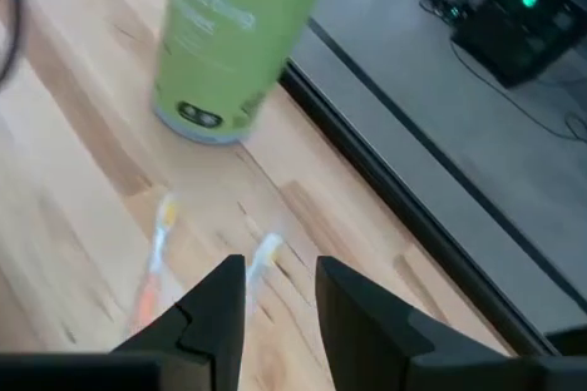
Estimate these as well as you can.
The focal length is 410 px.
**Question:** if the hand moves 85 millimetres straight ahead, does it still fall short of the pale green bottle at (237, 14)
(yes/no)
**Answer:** yes

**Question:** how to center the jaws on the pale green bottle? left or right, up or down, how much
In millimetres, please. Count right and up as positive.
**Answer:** [-13, 78]

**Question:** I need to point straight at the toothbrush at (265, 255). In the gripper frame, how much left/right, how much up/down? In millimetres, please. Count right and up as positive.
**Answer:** [9, -107]

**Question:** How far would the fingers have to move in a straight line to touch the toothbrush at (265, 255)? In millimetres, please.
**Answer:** 236

